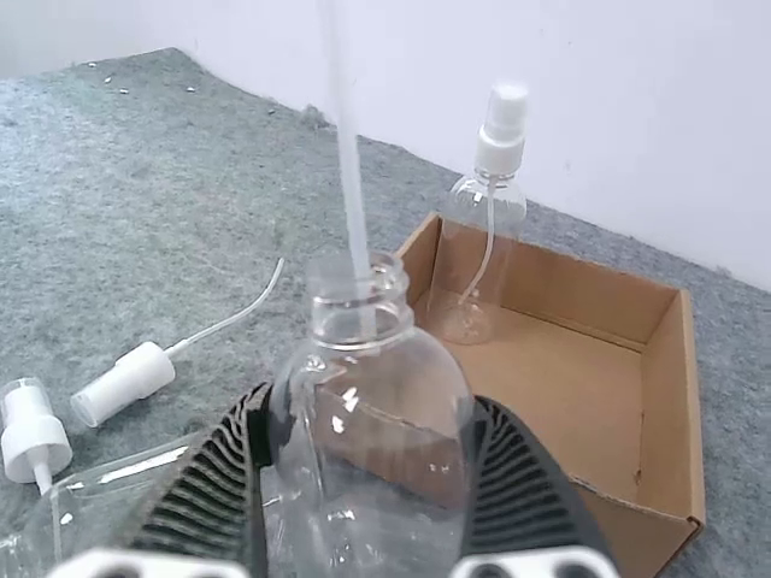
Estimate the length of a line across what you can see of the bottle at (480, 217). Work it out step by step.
Actual size ≈ 14.6 cm
Endpoints: (450, 341), (514, 85)
Size in pixels = √((514 − 450)² + (341 − 85)²) = 264 px
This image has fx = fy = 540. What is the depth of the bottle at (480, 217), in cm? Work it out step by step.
Depth = focal length × actual size ÷ size in pixels = 540 × 14.6 ÷ 264 = 29.9 cm
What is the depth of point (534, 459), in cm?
9.8
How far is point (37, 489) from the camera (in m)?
0.222
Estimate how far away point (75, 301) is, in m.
0.313
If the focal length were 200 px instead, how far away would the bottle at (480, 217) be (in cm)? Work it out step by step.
Depth = focal length × actual size ÷ size in pixels = 200 × 14.6 ÷ 264 = 11.1 cm
